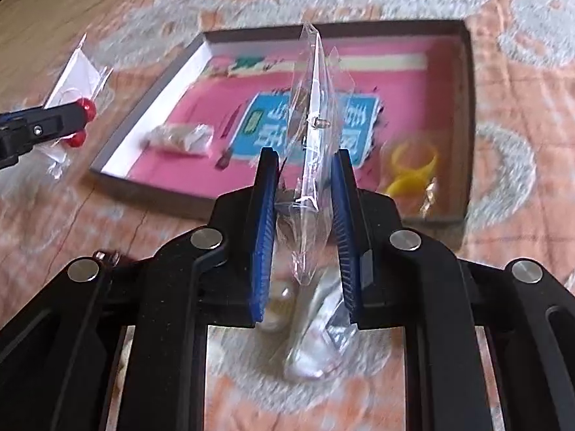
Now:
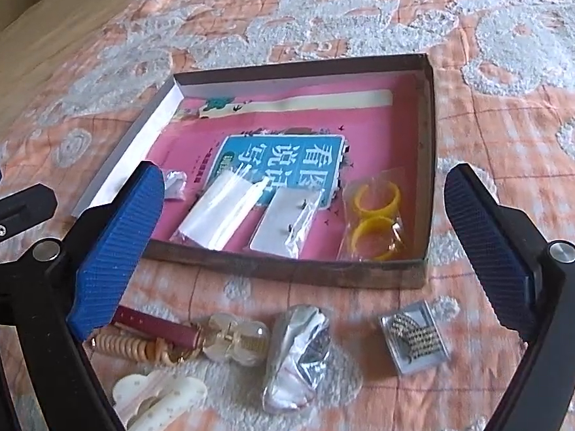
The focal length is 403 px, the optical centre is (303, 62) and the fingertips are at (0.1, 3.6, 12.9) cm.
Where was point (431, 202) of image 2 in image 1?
[469, 164]
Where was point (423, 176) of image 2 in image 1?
[460, 139]
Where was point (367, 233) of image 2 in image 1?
[399, 192]
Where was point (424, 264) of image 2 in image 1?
[464, 224]
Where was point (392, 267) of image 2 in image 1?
[431, 225]
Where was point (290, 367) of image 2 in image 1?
[317, 331]
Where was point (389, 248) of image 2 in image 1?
[422, 208]
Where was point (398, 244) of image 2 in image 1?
[433, 205]
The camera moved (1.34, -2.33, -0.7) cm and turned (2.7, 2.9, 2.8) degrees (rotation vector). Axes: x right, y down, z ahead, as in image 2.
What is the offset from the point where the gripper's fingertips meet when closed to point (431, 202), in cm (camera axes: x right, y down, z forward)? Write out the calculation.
Match in image 1: (469, 164)
Lens distortion: too large to triangulate
Depth by eye: about 24.8 cm
Right of the camera: about 8.5 cm
Down from the camera: about 9.3 cm
Offset = (right, down, depth) - fingertips = (8.5, 9.3, 24.8) - (0.1, 3.6, 12.9) = (8.4, 5.7, 11.9) cm
Between the fingers? no
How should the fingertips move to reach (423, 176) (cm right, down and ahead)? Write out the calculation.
Match in image 1: (460, 139)
Lens distortion: too large to triangulate
Depth by eye: about 29.5 cm
Right of the camera: about 9.3 cm
Down from the camera: about 8.9 cm
Offset = (right, down, depth) - fingertips = (9.3, 8.9, 29.5) - (0.1, 3.6, 12.9) = (9.2, 5.3, 16.6) cm
Between the fingers? no
